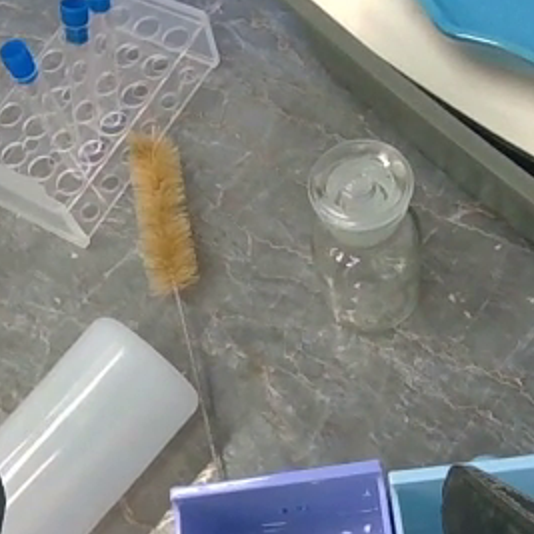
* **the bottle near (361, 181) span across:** 4.0 centimeters
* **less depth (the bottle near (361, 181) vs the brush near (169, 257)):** the bottle
